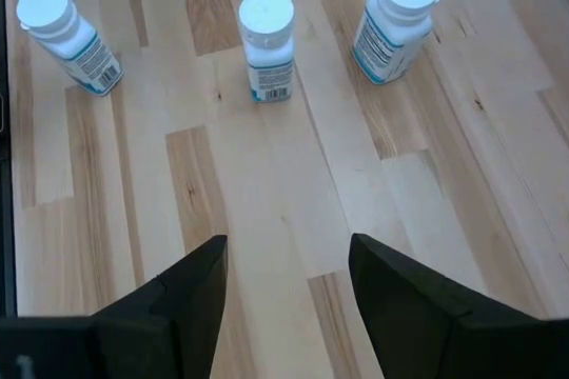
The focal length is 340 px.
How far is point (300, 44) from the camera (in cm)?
32.8
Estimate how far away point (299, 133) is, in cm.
30.2
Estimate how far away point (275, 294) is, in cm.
26.4
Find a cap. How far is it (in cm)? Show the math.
Location: (255, 16)
Edge pixels: (239, 23), (292, 23)
Size in the image = 292 - 239 = 53 px
Physical size: about 3.7 cm
Distance from the camera = focal length * physical size / size in the image = 340 * 3.7 / 53 = 23.7 cm
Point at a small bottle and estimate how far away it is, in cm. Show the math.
Location: (54, 22)
Edge pixels: (54, 56), (88, 22)
Size in the image = sqrt((88 - 54)^2 + (56 - 22)^2) = 48 px
Physical size: about 3.8 cm
Distance from the camera = focal length * physical size / size in the image = 340 * 3.8 / 48 = 26.9 cm
